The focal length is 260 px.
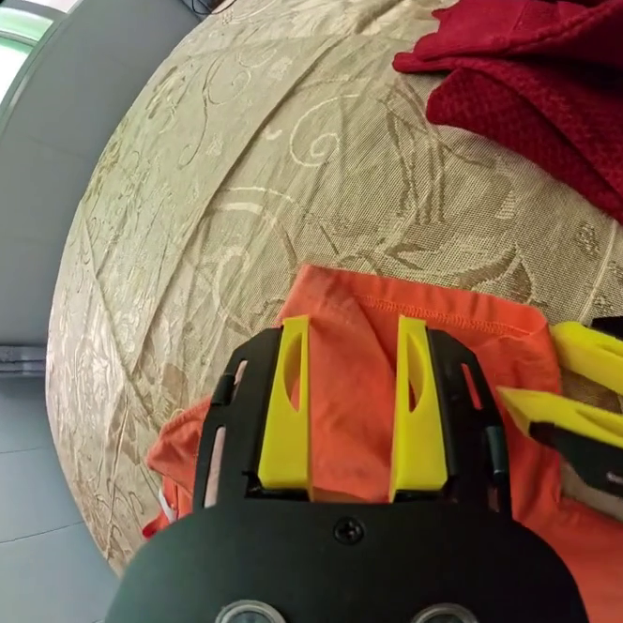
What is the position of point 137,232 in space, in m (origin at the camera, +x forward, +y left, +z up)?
(0.438, 0.337, 0.151)

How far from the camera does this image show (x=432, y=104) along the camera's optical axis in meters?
0.15

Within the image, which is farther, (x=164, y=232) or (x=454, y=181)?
(x=164, y=232)

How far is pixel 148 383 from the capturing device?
36.4 cm

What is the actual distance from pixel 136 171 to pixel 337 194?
57.9cm

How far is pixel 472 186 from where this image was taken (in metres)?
0.17

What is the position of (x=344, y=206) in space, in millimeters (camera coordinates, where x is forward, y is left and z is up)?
(218, -27, 91)

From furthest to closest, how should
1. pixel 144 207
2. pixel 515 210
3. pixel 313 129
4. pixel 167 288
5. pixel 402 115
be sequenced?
pixel 144 207
pixel 167 288
pixel 313 129
pixel 402 115
pixel 515 210

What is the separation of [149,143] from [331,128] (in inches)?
21.52

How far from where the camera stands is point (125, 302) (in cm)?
43.4

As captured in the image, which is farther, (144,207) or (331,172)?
(144,207)

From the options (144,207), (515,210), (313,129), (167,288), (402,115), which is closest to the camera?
(515,210)

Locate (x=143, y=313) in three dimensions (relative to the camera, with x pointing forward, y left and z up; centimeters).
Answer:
(38.5, 27.4, -0.1)

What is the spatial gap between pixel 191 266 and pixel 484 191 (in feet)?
1.05

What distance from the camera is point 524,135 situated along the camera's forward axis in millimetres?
120

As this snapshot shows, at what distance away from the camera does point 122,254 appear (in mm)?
468

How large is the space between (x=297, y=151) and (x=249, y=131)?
0.10 m

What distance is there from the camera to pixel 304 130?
0.24m

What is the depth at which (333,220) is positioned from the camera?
0.22 meters

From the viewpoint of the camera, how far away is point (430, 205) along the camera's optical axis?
0.18 meters

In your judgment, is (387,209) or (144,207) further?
(144,207)

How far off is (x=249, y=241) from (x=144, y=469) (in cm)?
45.4

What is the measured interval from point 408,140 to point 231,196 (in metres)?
0.20
